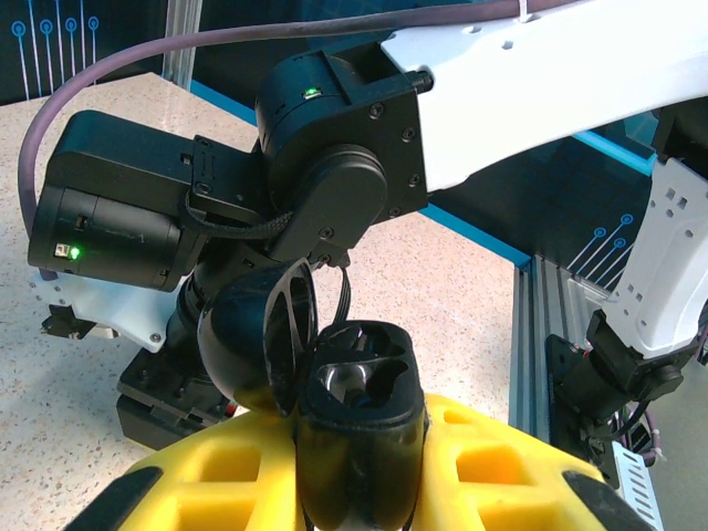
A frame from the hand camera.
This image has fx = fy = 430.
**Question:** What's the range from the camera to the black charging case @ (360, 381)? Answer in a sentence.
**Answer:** The scene depth at the black charging case @ (360, 381) is 8.1 centimeters.

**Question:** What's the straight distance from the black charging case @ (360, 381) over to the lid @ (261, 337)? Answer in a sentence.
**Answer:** The Euclidean distance from the black charging case @ (360, 381) to the lid @ (261, 337) measures 2.1 centimeters.

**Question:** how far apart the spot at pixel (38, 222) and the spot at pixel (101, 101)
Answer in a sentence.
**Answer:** Between the spot at pixel (38, 222) and the spot at pixel (101, 101), the distance is 56.5 centimeters.

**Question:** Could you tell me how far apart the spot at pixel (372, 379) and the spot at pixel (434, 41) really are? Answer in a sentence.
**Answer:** The segment joining the spot at pixel (372, 379) and the spot at pixel (434, 41) has a length of 15.5 centimeters.

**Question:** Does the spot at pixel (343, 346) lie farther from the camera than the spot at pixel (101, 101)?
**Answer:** No

